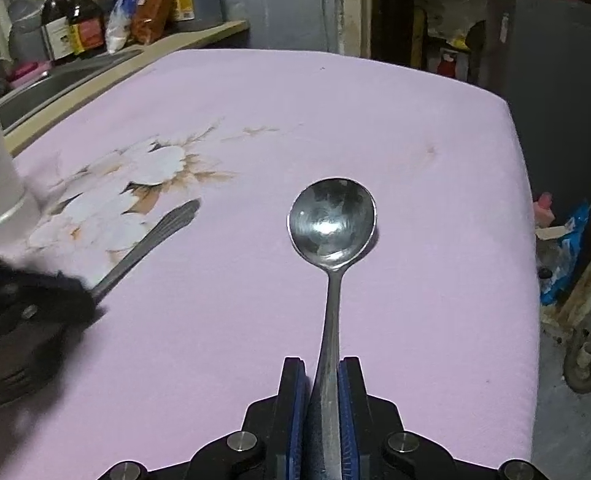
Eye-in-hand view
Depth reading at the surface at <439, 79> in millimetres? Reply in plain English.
The surface at <439, 79> sits 370 mm from the camera.

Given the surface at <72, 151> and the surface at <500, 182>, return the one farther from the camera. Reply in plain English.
Of the surface at <72, 151> and the surface at <500, 182>, the one farther from the camera is the surface at <72, 151>.

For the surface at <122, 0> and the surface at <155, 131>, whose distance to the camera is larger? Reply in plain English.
Comparing the surface at <122, 0> with the surface at <155, 131>, the object at greater depth is the surface at <122, 0>.

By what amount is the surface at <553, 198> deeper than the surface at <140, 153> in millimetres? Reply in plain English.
The surface at <553, 198> is farther from the camera than the surface at <140, 153> by 752 mm.

